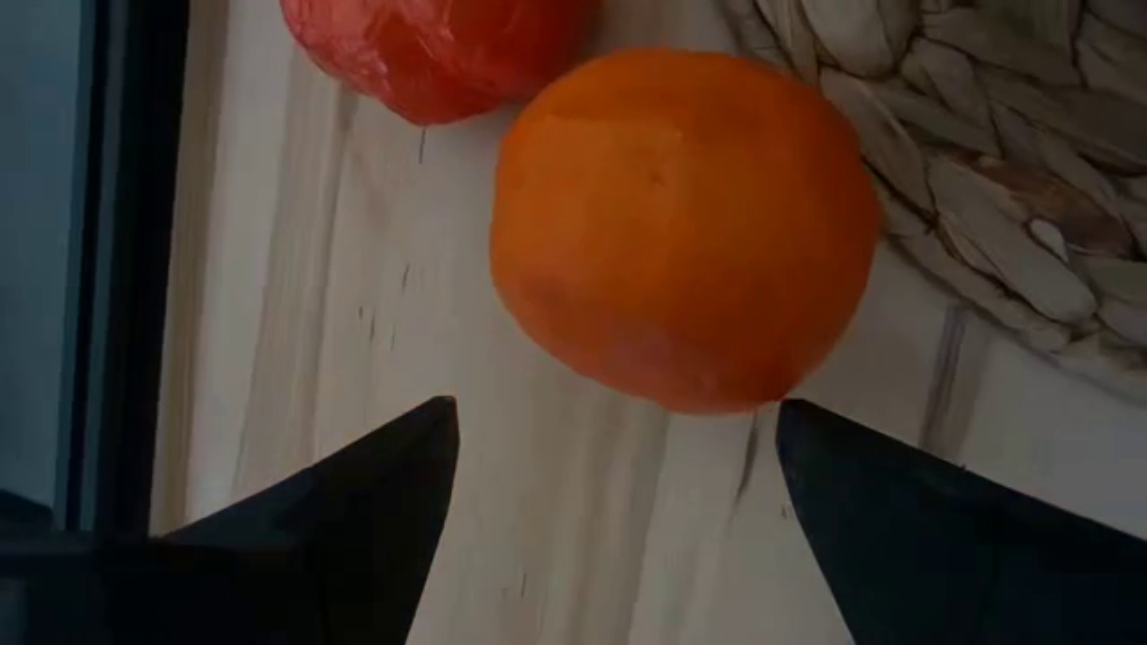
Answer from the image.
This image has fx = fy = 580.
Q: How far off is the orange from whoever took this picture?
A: I'd estimate 9.0 cm.
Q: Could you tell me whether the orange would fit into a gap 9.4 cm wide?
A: Yes.
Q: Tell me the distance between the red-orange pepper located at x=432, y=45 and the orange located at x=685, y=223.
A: They're about 7.2 cm apart.
